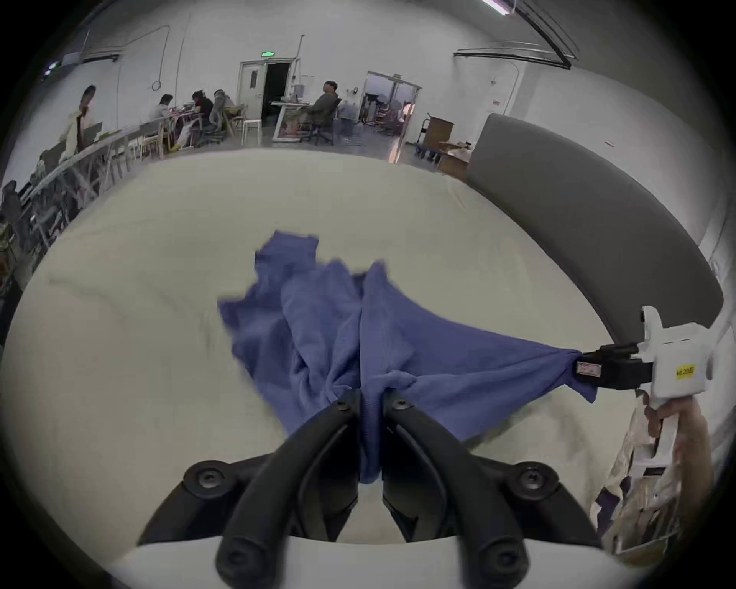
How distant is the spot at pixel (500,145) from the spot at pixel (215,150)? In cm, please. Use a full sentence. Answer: Measured point to point, the spot at pixel (215,150) and the spot at pixel (500,145) are 392.9 cm apart.
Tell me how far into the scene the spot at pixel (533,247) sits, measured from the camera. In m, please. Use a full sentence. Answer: The range from the camera to the spot at pixel (533,247) is 0.703 m.
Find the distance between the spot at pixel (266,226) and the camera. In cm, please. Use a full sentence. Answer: The spot at pixel (266,226) sits 38.2 cm from the camera.
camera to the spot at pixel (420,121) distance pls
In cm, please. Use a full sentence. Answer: The camera sees the spot at pixel (420,121) at a depth of 536.8 cm.
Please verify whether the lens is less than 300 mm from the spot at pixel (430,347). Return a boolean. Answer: True
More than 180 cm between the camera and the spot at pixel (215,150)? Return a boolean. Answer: True
